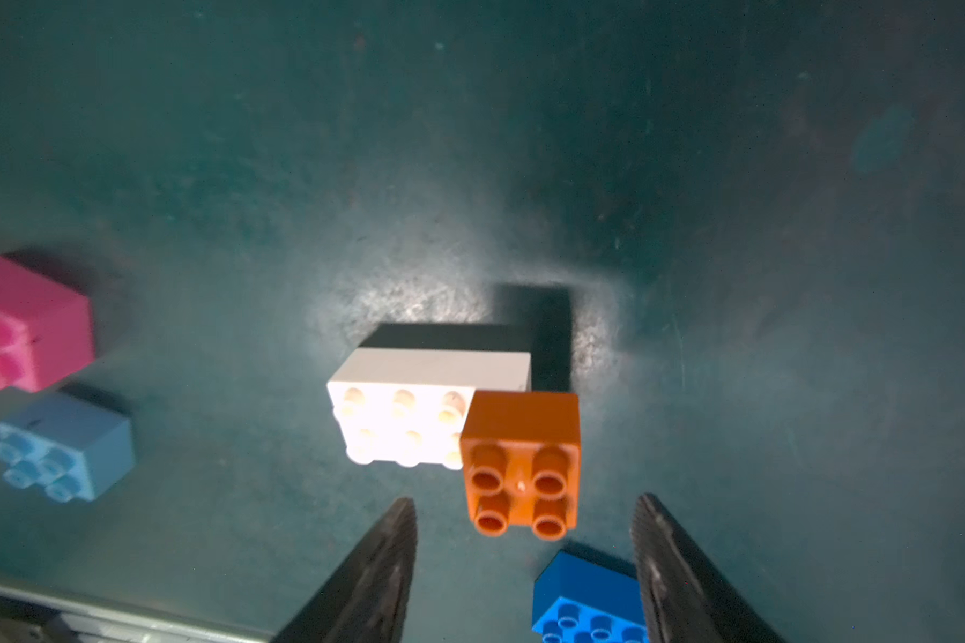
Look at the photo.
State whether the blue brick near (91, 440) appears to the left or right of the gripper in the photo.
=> left
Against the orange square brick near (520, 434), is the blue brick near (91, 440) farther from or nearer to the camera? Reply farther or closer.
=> farther
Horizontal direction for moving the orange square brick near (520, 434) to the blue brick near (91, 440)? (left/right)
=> left
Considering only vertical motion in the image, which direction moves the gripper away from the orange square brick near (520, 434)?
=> down
